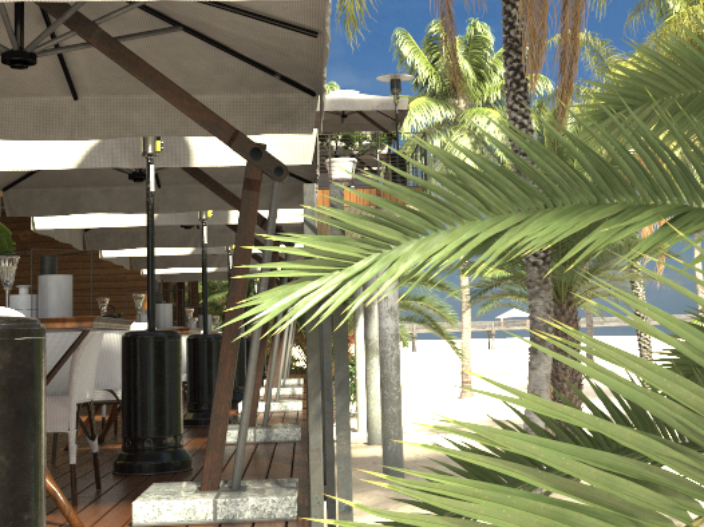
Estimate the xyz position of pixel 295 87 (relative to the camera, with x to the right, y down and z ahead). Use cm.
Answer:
(-28, -87, 583)

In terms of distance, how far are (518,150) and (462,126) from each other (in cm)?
3182

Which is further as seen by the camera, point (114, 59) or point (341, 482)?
point (114, 59)

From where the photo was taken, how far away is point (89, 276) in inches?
807

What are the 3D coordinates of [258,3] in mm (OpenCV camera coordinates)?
(-362, -1015, 4606)

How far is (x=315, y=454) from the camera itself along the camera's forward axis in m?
2.64

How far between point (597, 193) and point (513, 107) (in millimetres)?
15671

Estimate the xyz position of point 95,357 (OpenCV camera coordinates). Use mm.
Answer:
(-1122, 411, 5320)

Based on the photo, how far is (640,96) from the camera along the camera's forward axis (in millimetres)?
3750

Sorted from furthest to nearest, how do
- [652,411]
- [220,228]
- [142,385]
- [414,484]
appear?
[220,228]
[142,385]
[652,411]
[414,484]

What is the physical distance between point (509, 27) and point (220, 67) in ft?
42.4

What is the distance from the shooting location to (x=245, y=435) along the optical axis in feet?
15.2

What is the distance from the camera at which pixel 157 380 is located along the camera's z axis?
6147 millimetres

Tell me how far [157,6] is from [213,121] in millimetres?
746

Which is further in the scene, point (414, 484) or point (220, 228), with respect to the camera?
point (220, 228)

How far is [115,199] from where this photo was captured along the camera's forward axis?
364 inches

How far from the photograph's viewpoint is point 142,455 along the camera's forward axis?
240 inches

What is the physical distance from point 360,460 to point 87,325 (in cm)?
1986

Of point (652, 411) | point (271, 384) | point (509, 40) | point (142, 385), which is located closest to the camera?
point (652, 411)

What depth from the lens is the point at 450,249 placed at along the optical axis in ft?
8.02

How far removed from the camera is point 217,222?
1027 cm

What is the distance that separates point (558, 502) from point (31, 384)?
2.05 m
